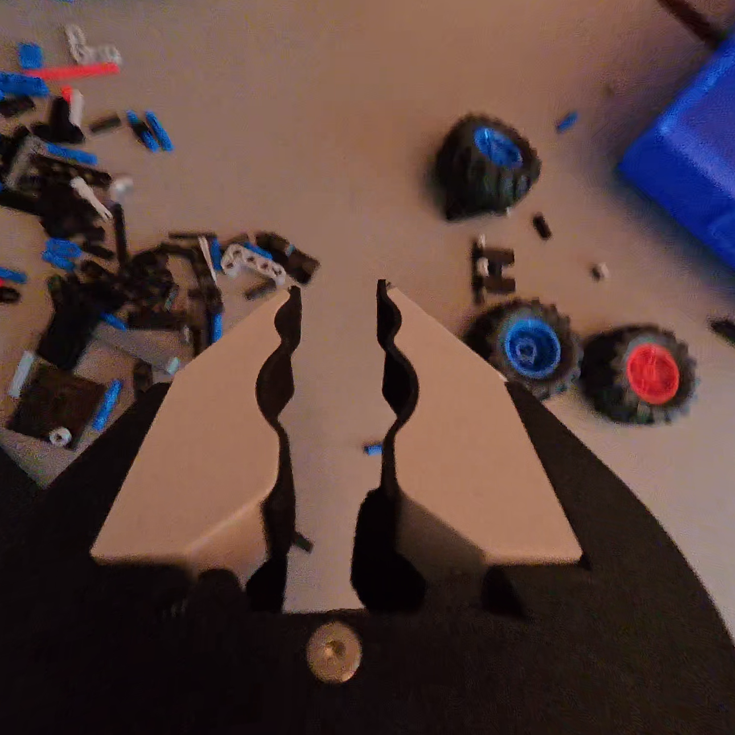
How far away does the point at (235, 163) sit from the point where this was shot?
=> 24.5cm
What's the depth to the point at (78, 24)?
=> 23.7cm
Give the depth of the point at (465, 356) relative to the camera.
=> 10.3cm
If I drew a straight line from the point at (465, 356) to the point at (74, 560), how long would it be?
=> 7.9cm
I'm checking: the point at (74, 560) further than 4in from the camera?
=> no
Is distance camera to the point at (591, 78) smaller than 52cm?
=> yes
